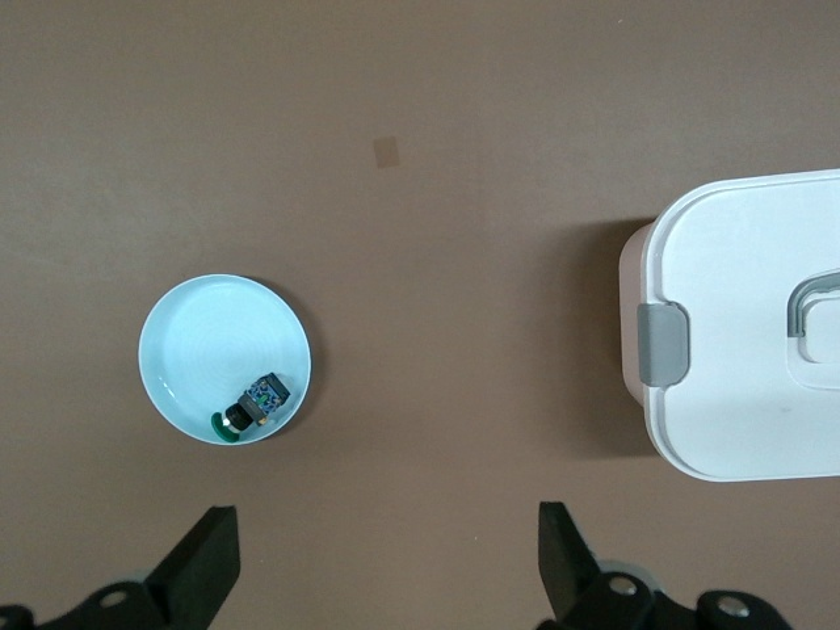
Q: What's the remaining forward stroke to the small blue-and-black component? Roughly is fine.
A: Looks like 36 cm.
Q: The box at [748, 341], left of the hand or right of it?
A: Pretty sure it's right.
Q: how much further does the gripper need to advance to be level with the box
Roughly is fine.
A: Approximately 22 cm.
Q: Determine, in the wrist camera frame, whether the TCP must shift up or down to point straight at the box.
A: The answer is up.
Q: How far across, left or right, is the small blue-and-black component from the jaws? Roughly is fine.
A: Just about 17 cm to the left.
